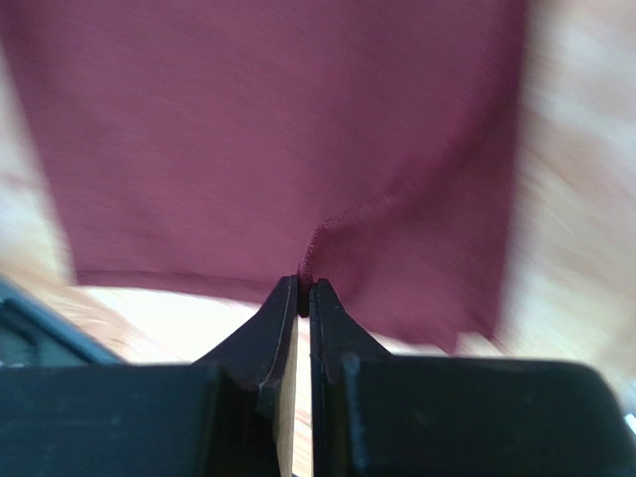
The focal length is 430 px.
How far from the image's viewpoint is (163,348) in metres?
0.30

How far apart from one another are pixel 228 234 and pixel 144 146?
0.211 ft

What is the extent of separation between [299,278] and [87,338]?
0.27 meters

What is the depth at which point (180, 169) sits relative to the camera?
21.5 cm

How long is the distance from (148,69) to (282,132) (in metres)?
0.07

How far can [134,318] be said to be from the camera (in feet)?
0.97

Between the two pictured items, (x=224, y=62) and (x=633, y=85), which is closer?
(x=633, y=85)

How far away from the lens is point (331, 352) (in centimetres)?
8.2

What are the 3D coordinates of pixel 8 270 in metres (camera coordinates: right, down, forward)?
(-0.257, 0.027, 0.342)

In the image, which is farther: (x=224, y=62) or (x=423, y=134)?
(x=224, y=62)

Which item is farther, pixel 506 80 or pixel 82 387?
pixel 506 80

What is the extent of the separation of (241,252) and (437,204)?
10.3 cm

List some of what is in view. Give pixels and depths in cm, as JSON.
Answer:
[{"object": "cloth", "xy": [322, 234], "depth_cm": 19.7}]

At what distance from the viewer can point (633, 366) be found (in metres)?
0.17

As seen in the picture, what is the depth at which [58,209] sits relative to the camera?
27.5 centimetres

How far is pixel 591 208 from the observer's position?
0.492ft

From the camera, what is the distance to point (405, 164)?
0.17 m

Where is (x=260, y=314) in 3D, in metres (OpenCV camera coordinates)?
(-0.015, 0.019, 0.107)
